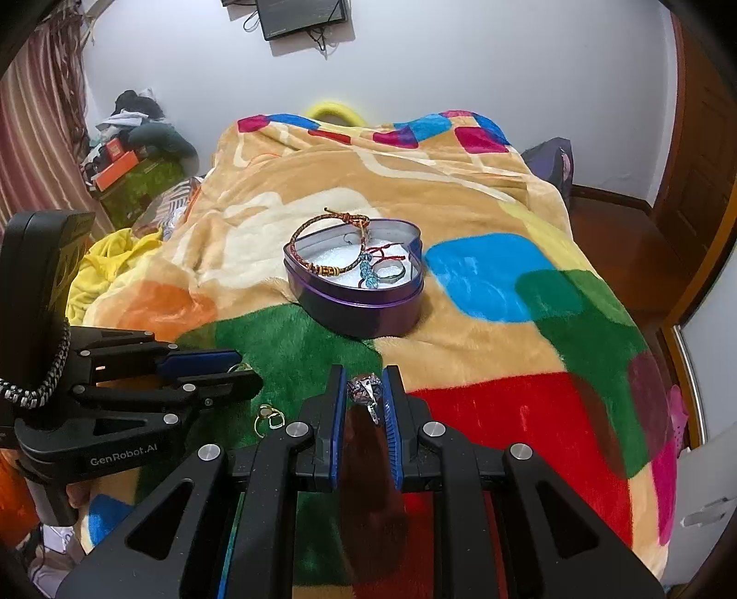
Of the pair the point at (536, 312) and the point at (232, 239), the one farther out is the point at (232, 239).
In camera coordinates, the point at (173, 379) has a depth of 14.6 centimeters.
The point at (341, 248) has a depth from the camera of 21.9 centimeters.
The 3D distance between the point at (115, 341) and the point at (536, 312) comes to 27.4 centimeters.
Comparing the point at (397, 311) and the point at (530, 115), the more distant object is the point at (530, 115).
